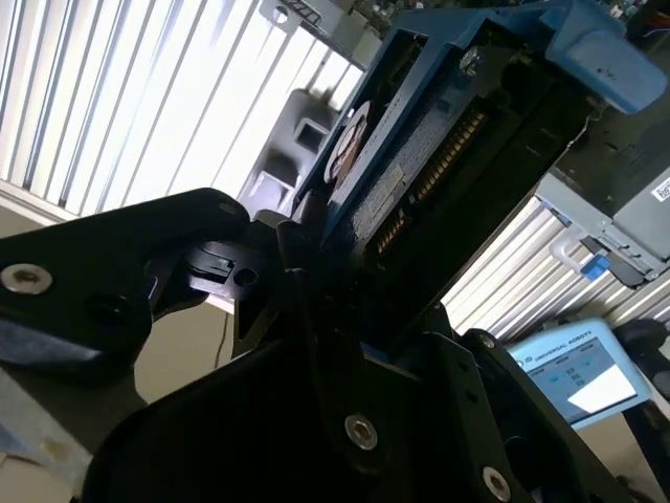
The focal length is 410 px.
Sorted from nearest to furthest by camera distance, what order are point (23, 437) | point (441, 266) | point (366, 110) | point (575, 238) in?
point (23, 437) < point (441, 266) < point (366, 110) < point (575, 238)

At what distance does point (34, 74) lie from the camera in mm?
410

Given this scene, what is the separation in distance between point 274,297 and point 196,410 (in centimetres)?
3.8

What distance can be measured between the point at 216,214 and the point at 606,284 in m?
0.585

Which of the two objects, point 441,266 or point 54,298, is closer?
point 54,298

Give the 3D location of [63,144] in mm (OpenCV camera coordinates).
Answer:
(-298, -121, 448)

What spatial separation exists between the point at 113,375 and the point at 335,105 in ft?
1.309

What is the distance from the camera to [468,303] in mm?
559

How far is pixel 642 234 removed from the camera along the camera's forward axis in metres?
0.308

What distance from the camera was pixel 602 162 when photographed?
0.335 m

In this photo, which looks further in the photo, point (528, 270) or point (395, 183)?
point (528, 270)

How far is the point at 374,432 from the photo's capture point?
6.5 centimetres

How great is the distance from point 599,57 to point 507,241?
0.461m

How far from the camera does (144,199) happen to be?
0.482 meters

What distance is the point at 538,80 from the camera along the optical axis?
81mm

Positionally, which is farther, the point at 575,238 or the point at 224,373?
the point at 575,238

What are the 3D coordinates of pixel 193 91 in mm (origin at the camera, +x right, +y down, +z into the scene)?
(-144, -165, 416)

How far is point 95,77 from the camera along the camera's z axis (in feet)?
1.346

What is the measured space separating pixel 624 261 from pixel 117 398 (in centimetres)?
37.7

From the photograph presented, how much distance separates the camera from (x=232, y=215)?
0.103 metres

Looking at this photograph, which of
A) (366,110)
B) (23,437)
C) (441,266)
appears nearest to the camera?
(23,437)

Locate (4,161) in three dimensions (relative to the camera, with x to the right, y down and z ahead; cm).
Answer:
(-37.2, -10.5, 46.1)

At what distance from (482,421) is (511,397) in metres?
0.027
